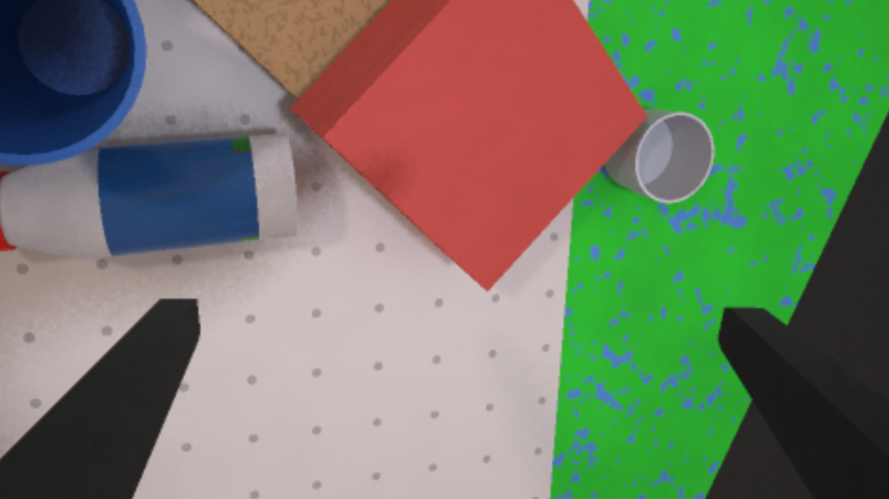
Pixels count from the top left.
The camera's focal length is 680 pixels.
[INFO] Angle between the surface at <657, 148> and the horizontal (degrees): 0
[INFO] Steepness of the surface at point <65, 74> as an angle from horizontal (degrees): 0
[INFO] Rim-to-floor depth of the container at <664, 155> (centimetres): 2.7
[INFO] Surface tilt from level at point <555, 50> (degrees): 12
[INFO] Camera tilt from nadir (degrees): 26
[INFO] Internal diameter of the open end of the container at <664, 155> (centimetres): 4.1
